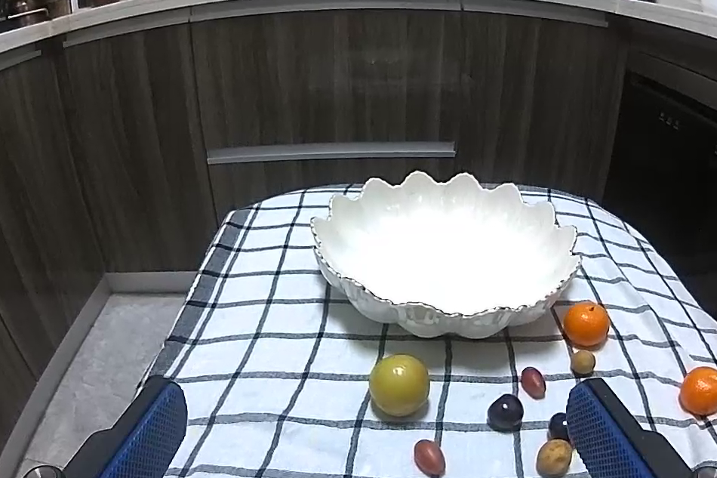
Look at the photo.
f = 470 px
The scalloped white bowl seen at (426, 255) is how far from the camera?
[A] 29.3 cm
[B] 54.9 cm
[B] 54.9 cm
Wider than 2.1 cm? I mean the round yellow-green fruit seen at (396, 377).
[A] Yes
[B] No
[A] Yes
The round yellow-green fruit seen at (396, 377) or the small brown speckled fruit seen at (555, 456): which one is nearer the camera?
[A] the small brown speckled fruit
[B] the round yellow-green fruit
[A] the small brown speckled fruit
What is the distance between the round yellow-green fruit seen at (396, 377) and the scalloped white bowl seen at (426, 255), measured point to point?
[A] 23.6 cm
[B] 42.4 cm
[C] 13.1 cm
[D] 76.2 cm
[A] 23.6 cm
